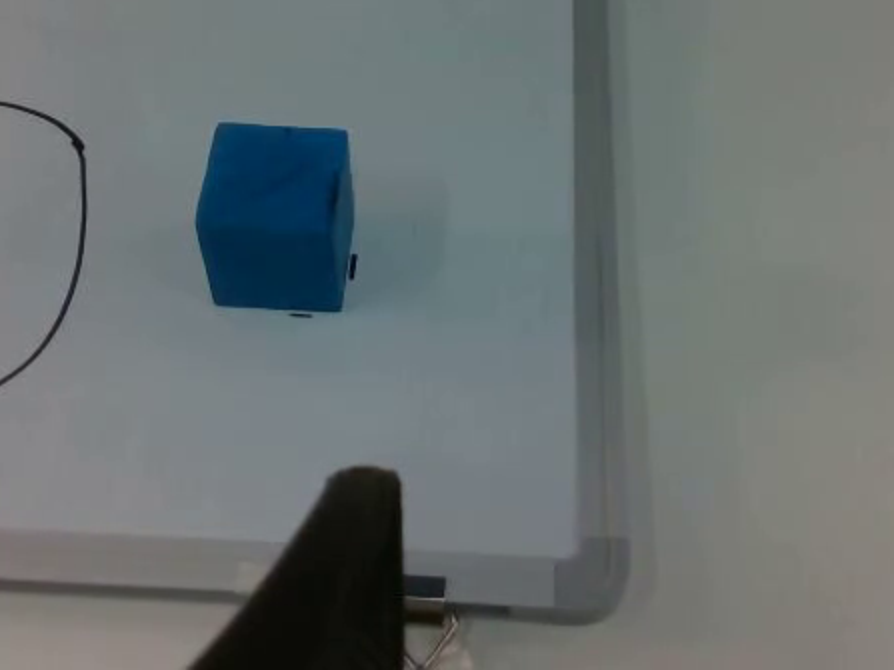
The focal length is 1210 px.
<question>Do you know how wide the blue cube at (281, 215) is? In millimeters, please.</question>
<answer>58</answer>
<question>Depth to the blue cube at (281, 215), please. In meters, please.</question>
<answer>0.427</answer>
